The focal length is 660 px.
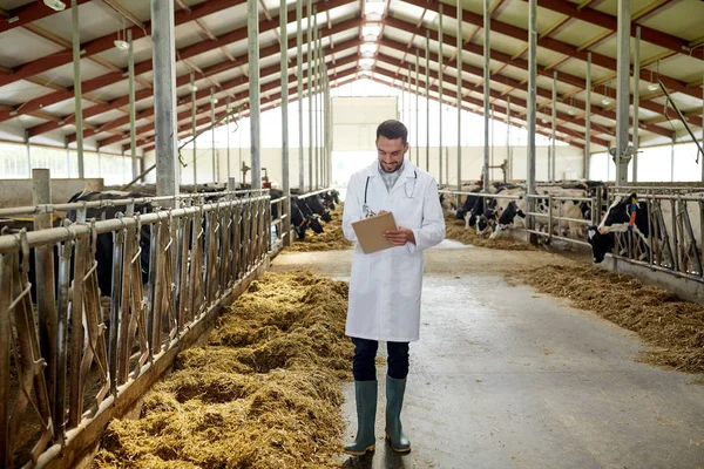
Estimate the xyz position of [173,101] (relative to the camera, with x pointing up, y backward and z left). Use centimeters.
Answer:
(114, -570, 153)

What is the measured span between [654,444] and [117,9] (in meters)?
15.6

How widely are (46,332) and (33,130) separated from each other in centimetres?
2643

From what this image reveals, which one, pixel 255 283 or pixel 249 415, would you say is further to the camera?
pixel 255 283

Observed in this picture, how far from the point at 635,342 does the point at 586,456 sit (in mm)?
2609

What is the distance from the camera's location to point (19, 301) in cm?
245

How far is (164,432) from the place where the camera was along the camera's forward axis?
3.35m

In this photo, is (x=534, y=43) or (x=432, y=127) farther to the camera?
(x=432, y=127)

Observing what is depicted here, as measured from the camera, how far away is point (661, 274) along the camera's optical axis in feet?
26.1

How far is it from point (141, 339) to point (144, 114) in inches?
1102

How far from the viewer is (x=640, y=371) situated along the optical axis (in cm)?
476

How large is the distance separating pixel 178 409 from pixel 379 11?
2406 centimetres

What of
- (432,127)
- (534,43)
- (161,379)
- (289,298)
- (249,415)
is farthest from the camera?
(432,127)

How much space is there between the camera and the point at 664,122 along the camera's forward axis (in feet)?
98.4

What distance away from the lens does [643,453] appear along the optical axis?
3332 mm

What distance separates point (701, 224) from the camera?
7242 millimetres

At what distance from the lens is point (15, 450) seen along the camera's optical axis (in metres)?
2.78

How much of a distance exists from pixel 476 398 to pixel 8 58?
17542 millimetres

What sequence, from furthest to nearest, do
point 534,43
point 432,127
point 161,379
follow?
point 432,127
point 534,43
point 161,379

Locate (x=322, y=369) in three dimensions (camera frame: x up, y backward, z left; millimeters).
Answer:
(-920, -4512, 203)

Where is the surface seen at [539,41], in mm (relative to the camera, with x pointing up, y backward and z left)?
(6433, -22156, -6237)

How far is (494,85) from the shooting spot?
106ft

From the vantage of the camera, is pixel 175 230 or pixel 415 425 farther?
pixel 175 230
